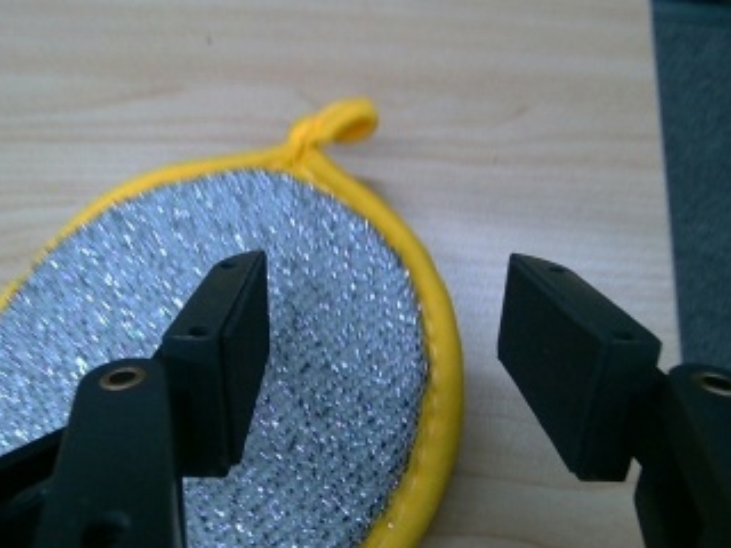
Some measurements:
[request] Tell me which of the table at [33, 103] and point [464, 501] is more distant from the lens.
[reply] the table at [33, 103]
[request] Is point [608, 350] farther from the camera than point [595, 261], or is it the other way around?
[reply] point [595, 261]
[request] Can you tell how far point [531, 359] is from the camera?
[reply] 92 mm
